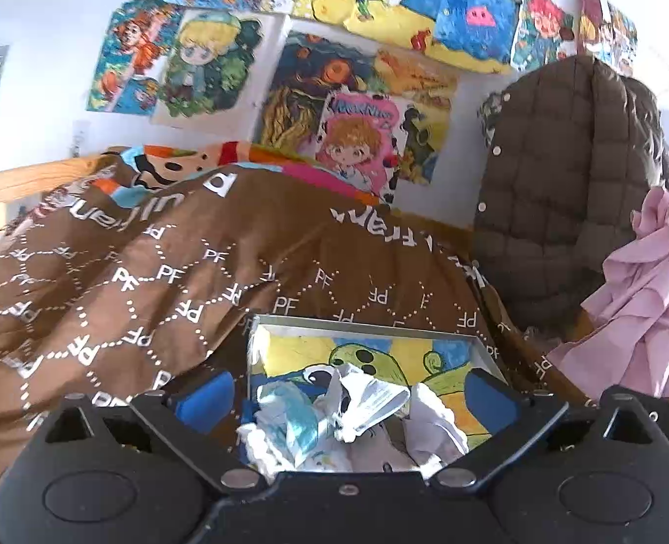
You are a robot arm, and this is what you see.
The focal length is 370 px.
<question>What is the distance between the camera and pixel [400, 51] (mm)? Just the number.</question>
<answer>950</answer>
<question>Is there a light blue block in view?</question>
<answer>no</answer>
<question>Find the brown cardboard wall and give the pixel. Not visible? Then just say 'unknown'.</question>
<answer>unknown</answer>
